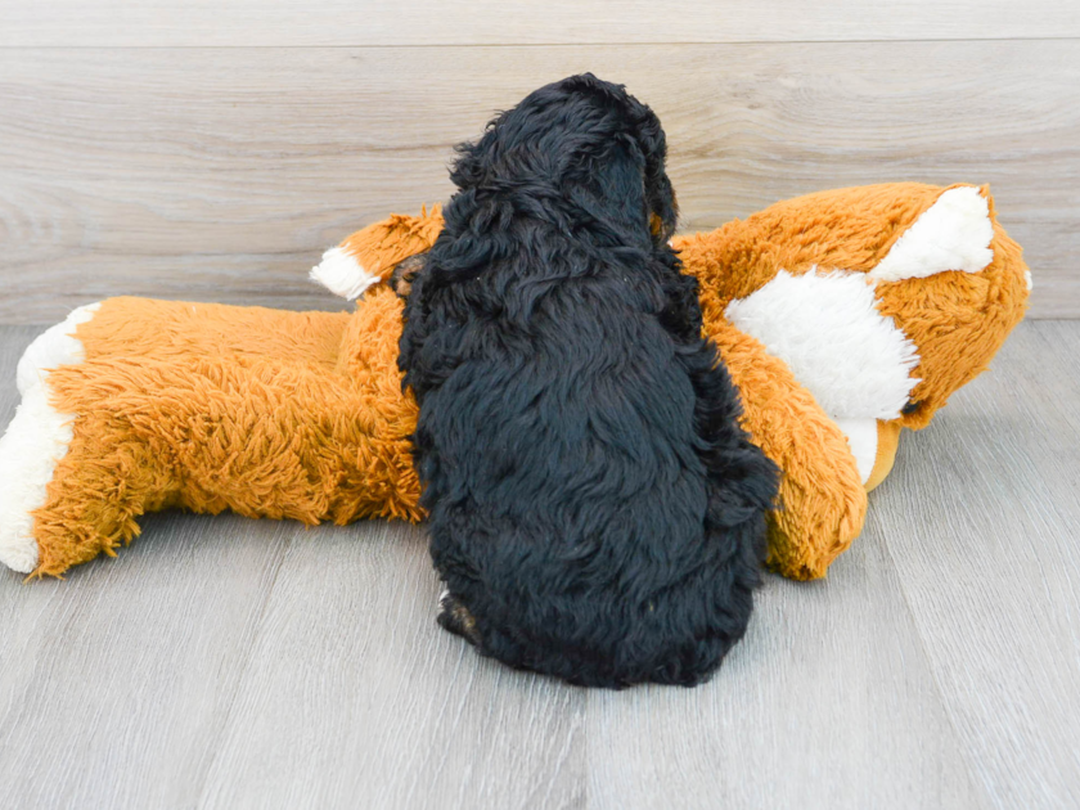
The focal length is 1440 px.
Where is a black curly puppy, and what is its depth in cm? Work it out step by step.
Position in the image: (580, 409)
Edges: (534, 95), (616, 687)
Apparent span = √((616 - 534)² + (687 - 95)²) = 598 px
Actual span ≈ 27.5 cm
Depth = focal length × actual span / apparent span = 1440 × 27.5 / 598 = 66.2 cm
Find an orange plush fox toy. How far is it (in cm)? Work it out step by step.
Position in the image: (347, 423)
Edges: (0, 446), (1018, 307)
Apparent span = √((1018 - 0)² + (446 - 307)²) = 1027 px
Actual span ≈ 53.0 cm
Depth = focal length × actual span / apparent span = 1440 × 53.0 / 1027 = 74.3 cm
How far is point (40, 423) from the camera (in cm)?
71.7
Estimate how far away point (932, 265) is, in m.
0.732
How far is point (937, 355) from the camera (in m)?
0.752
